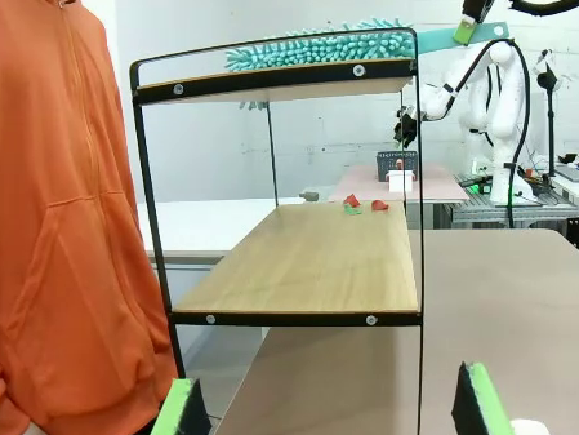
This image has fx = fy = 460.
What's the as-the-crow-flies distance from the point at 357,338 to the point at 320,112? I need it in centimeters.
309.2 cm
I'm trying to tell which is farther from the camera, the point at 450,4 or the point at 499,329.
the point at 450,4
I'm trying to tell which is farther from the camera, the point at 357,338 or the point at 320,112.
the point at 320,112
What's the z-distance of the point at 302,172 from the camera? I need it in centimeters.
365.9 cm
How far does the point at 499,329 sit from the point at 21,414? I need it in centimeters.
64.2 cm
